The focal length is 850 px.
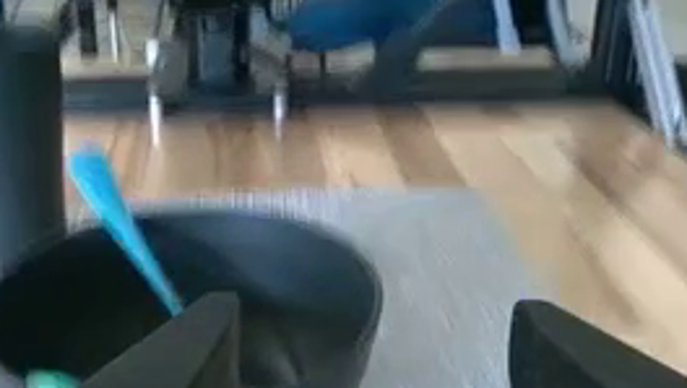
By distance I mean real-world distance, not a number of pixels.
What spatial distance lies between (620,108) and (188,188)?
41.8 centimetres

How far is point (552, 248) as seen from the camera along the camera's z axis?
521mm

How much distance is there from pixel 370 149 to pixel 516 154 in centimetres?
11.5

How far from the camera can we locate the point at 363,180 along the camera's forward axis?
61.2cm

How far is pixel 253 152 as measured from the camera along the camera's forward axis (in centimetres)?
66.6

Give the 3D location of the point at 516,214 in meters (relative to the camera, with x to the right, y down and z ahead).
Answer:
(0.114, 0.014, 0.564)

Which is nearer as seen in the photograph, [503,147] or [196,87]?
[503,147]

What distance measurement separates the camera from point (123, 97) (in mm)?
748

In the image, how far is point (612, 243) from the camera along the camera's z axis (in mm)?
530

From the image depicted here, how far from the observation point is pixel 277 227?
37.8cm

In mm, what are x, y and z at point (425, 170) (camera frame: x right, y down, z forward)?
(61, -18, 636)

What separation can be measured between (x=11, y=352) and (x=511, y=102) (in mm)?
572

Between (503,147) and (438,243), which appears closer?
(438,243)

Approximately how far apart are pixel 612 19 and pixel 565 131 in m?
0.129

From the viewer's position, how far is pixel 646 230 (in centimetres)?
54.7

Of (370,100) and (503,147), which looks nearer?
(503,147)

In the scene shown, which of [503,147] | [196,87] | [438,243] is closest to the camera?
[438,243]

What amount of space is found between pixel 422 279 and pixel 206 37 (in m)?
0.347

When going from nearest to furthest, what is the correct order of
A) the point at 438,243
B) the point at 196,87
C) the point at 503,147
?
the point at 438,243 < the point at 503,147 < the point at 196,87

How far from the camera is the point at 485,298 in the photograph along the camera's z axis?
0.466m

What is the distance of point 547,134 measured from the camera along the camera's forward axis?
2.346 feet

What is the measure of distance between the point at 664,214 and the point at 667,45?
0.762ft

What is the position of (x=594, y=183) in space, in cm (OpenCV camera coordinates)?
(18.2, -0.8, 61.9)
